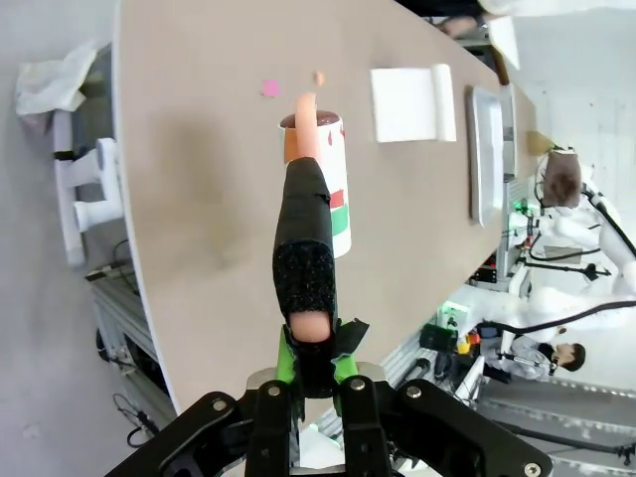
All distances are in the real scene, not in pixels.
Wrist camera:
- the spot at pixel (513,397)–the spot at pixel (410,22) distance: 432 cm
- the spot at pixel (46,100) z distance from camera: 61 cm
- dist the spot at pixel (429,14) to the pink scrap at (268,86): 62 cm
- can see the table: yes
